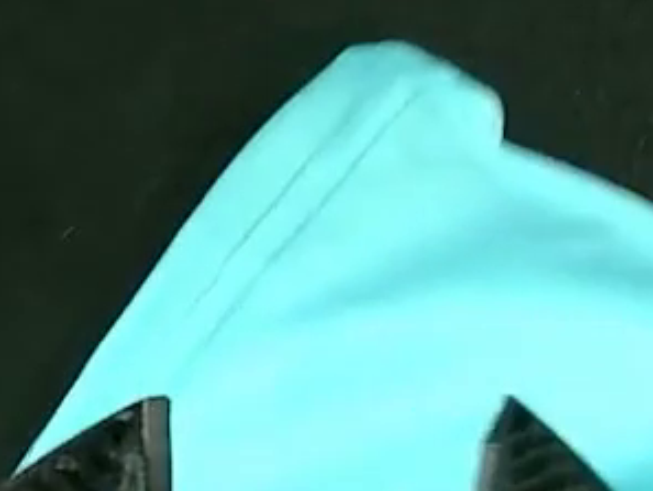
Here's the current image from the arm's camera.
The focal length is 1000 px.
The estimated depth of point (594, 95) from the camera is 18.6 centimetres.
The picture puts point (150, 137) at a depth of 18.3 centimetres.
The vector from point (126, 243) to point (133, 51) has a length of 3.5 centimetres.
